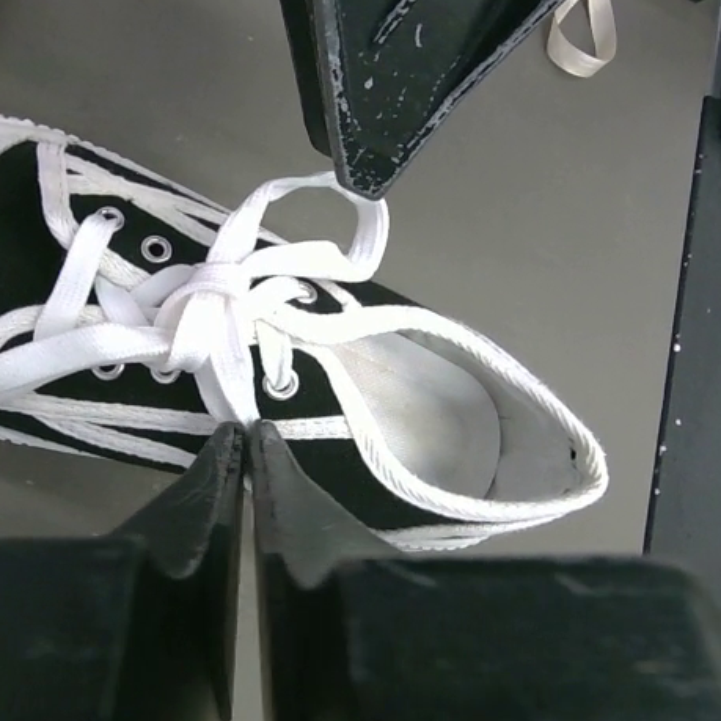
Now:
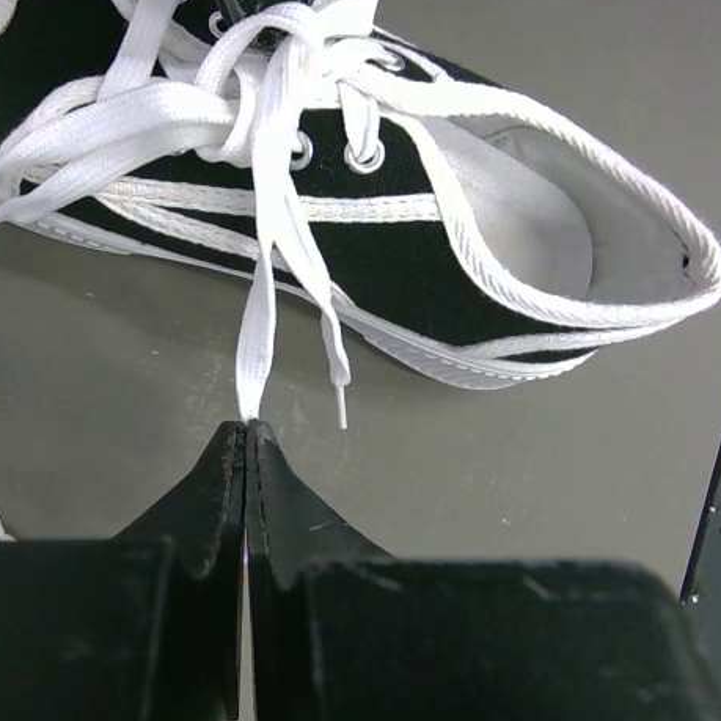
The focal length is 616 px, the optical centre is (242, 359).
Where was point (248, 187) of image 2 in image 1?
[178, 408]
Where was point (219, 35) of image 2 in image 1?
[151, 263]
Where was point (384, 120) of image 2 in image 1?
[296, 351]
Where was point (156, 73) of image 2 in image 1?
[91, 301]
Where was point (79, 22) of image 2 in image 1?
[20, 253]
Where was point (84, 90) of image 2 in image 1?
[23, 320]
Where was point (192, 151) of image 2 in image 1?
[124, 377]
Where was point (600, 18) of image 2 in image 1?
[493, 202]
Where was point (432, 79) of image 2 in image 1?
[342, 308]
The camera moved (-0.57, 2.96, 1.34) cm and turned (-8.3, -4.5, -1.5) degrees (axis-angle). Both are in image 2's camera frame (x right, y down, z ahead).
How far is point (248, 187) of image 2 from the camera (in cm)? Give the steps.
In image 1: (178, 408)
Lens distortion: small
Without the rotation = (178, 408) rotated by (8.3, 4.5, 1.5) degrees = (227, 317)
Shift in y = 317 - 187 = 130 px
Pixels from centre = 317 - 359 = -42 px
Depth = (focal length * move down - pixels from centre * move ahead) / shift = (616 * 2.96 - (-42) * 1.34) / 130 = (1823.36 - (-56.28)) / 130 = 1879.64 / 130 = 14.5 cm
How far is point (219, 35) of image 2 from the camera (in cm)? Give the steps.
In image 1: (151, 263)
Lens distortion: small
Without the rotation = (151, 263) rotated by (8.3, 4.5, 1.5) degrees = (202, 168)
Shift in y = 168 - 35 = 133 px
Pixels from centre = 168 - 359 = -191 px
Depth = (focal length * move down - pixels from centre * move ahead) / shift = (616 * 2.96 - (-191) * 1.34) / 133 = (1823.36 - (-255.94)) / 133 = 2079.3 / 133 = 15.6 cm
